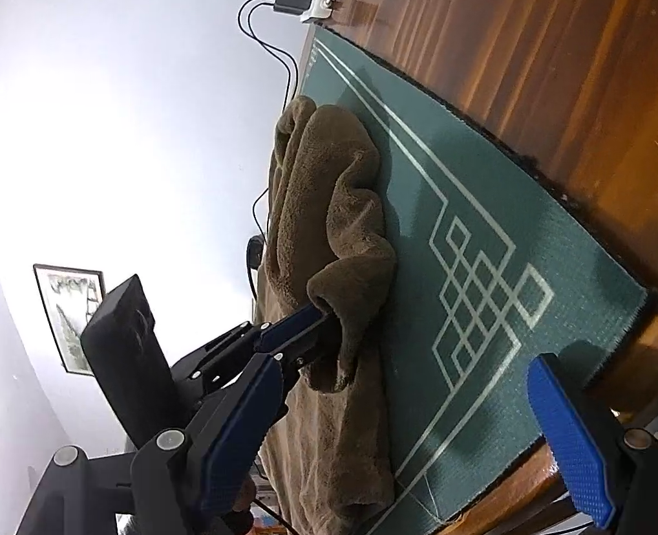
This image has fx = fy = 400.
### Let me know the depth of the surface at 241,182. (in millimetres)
about 2457 mm

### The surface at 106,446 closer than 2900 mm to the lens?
no

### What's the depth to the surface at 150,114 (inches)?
about 82.4 in

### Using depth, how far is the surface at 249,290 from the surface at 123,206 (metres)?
about 1.128 m

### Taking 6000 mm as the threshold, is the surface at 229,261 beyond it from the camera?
no

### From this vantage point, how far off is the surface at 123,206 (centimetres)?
about 241.0 cm

